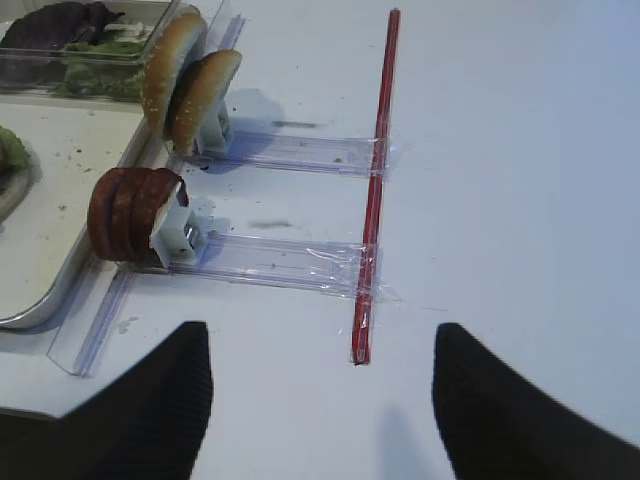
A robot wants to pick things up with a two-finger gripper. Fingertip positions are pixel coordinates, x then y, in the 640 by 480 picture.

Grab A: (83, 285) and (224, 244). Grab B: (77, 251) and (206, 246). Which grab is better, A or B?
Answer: B

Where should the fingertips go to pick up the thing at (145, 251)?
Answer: [[76, 252], [208, 193]]

